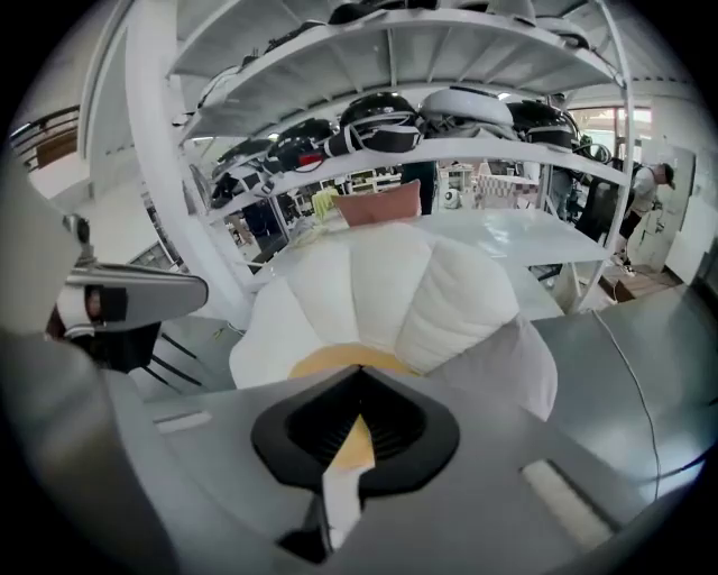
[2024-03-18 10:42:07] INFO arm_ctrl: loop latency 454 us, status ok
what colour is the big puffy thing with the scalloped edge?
mostly white
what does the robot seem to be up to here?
maybe handling the puffy cushion-like item
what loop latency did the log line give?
454 us
How far away from the viewer does the spot seen at <393, 293> sit?
44.5 cm.
At what distance from the camera does the spot at pixel <259, 332> appear?
51.0 cm.
Out of the spot at pixel <270, 253> and the spot at pixel <387, 206>, which one is the farther away?
The spot at pixel <270, 253>.
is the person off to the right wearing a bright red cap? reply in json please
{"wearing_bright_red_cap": false, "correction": "the cap is dark, not bright red"}
